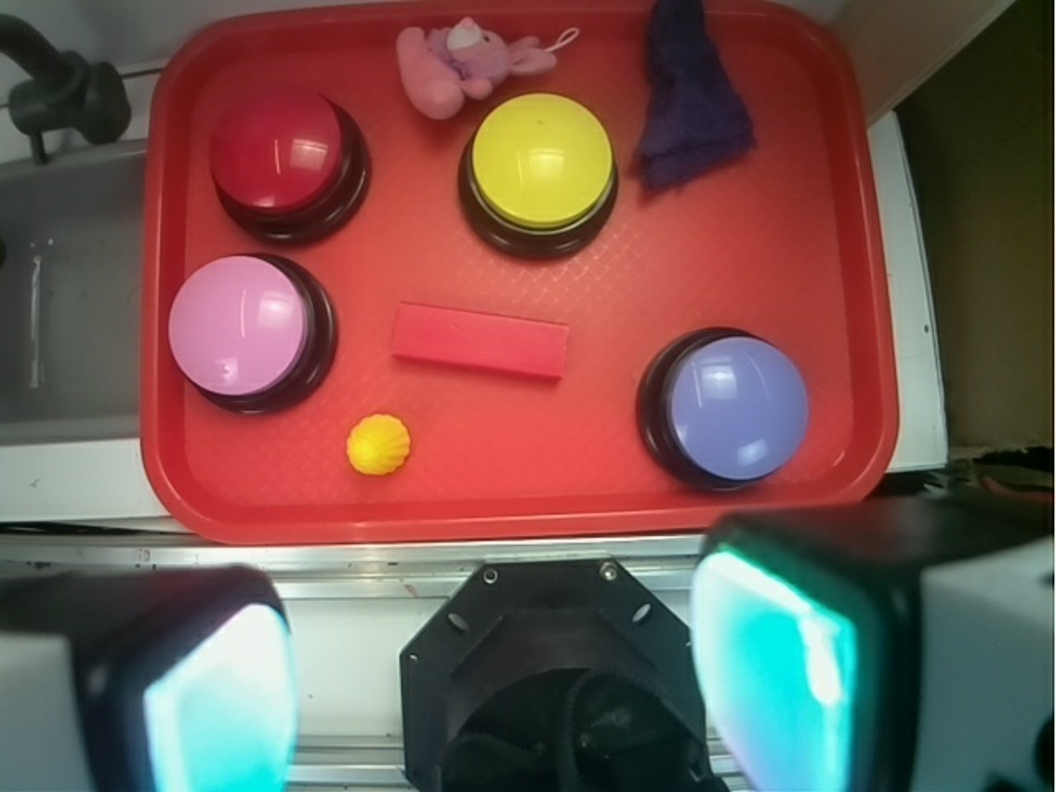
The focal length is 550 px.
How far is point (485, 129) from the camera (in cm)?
27.3
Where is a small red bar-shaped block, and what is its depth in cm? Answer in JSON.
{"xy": [480, 342], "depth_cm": 28.2}
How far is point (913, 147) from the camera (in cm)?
31.7
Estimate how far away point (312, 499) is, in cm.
29.1
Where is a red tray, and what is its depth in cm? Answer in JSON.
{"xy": [497, 497], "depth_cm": 29.4}
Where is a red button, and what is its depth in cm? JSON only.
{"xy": [276, 147], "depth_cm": 27.2}
